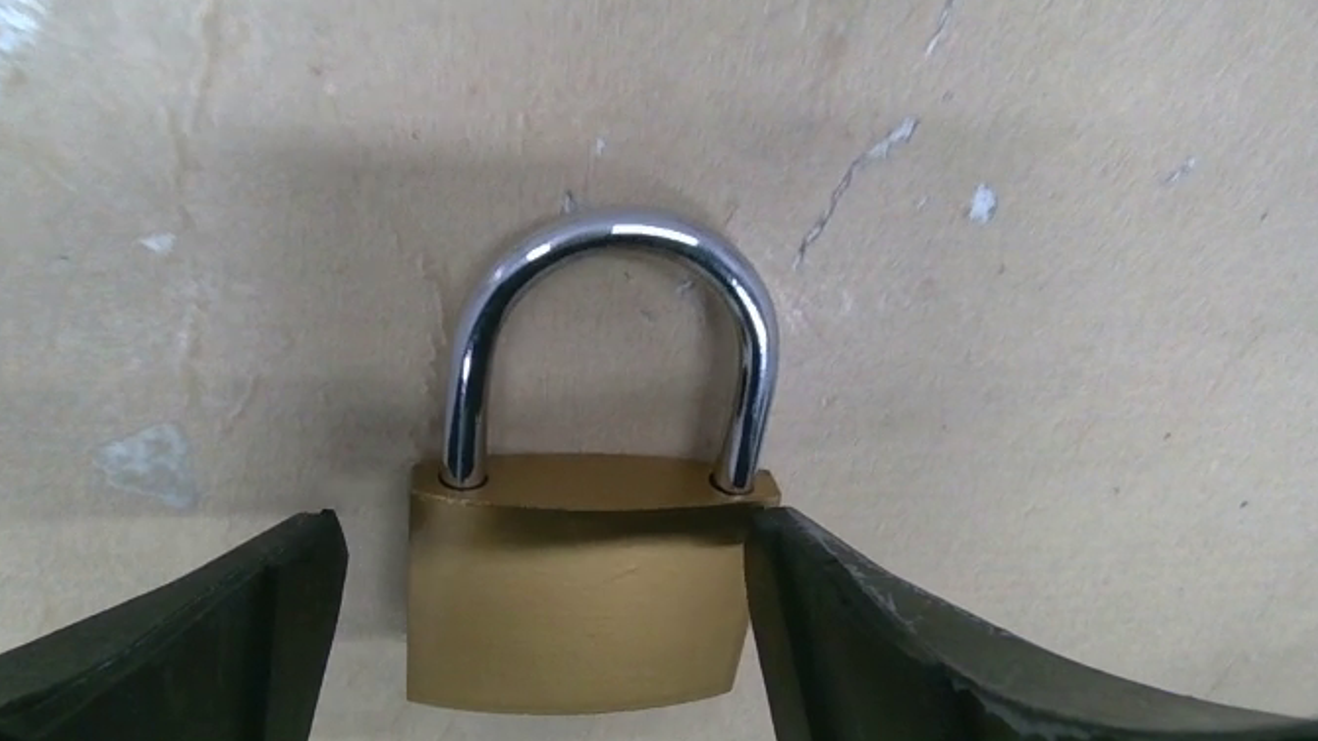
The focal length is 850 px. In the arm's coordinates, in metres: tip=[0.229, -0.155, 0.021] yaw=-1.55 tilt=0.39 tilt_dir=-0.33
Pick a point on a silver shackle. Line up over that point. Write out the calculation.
Silver shackle: pixel (639, 228)
Where the gripper would land: (547, 520)
Gap right in the image ≈ 0.017 m
Gap up in the image ≈ 0.050 m
Image right, in the arm's axes = (cos(yaw), sin(yaw)) = (cos(-1.55), sin(-1.55)) = (0.021, -1.000)
Image up, in the arm's axes = (-sin(yaw), cos(yaw)) = (1.000, 0.021)
Move = gap right * image right + gap up * image up = 0.017 * (0.021, -1.000) + 0.050 * (1.000, 0.021) = (0.050, -0.016) m
Goal = tip + move = (0.229, -0.155) + (0.050, -0.016) = (0.279, -0.171) m
Length of the move = sqrt(0.050^2 + (-0.016)^2) = 0.052 m
Lined up to begin with (within 0.02 m)? 0.052 >= 0.02, so no
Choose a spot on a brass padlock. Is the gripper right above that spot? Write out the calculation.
Brass padlock: pixel (576, 592)
Where the gripper would land: (547, 520)
Gap right in the image ≈ 0.006 m
Gap up in the image ≈ -0.016 m
Image right, in the arm's axes = (cos(yaw), sin(yaw)) = (cos(-1.55), sin(-1.55)) = (0.021, -1.000)
Image up, in the arm's axes = (-sin(yaw), cos(yaw)) = (1.000, 0.021)
Move = gap right * image right + gap up * image up = 0.006 * (0.021, -1.000) + (-0.016) * (1.000, 0.021) = (-0.016, -0.006) m
Goal = tip + move = (0.229, -0.155) + (-0.016, -0.006) = (0.213, -0.161) m
Length of the move = sqrt((-0.016)^2 + (-0.006)^2) = 0.017 m
Lined up (within 0.02 m)? 0.017 < 0.02, so yes
